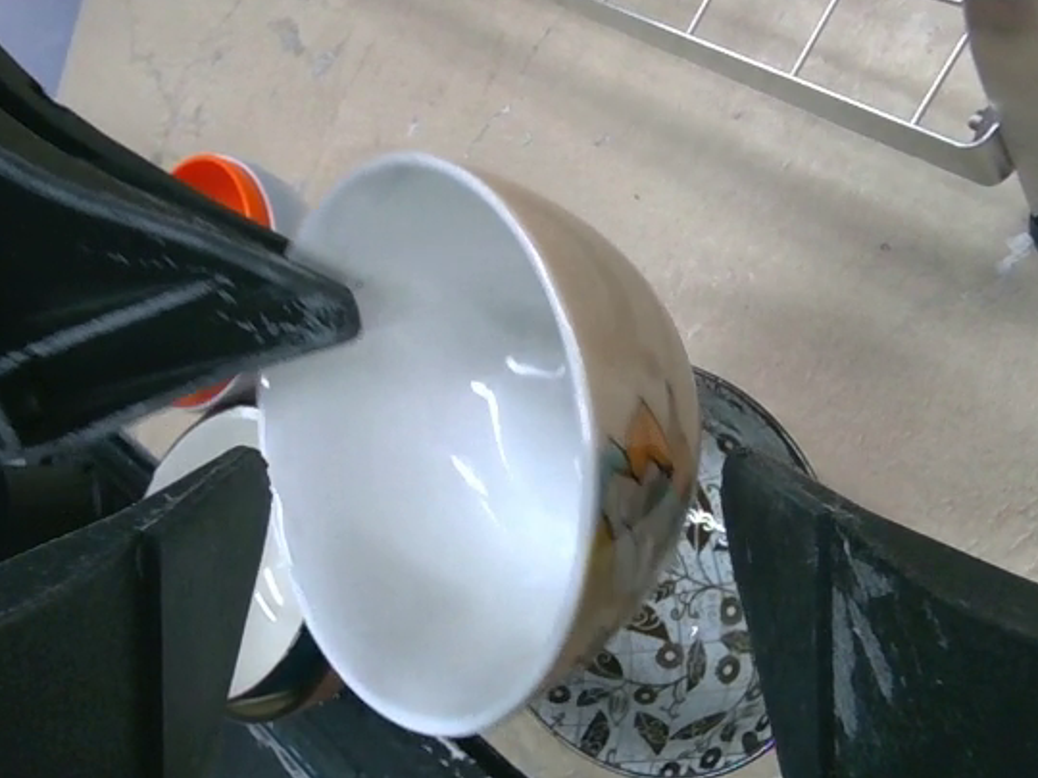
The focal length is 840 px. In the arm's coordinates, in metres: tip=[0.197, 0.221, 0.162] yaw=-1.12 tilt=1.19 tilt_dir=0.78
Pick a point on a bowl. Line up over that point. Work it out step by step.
Bowl: at (479, 438)
Where the gripper would land: (799, 487)
Gap right in the picture ≈ -0.039 m
Gap up in the picture ≈ 0.009 m
Picture right, in the arm's axes = (cos(yaw), sin(yaw)) = (cos(-1.12), sin(-1.12)) = (0.436, -0.900)
Picture up, in the arm's axes = (-sin(yaw), cos(yaw)) = (0.900, 0.436)
Move = gap right * picture right + gap up * picture up = -0.039 * (0.436, -0.900) + 0.009 * (0.900, 0.436) = (-0.009, 0.039) m
Target = tip + move = (0.197, 0.221) + (-0.009, 0.039) = (0.188, 0.260) m
Length of the move = sqrt((-0.009)^2 + 0.039^2) = 0.040 m
Lined up before the move (within 0.02 m)? 0.040 >= 0.02, so no
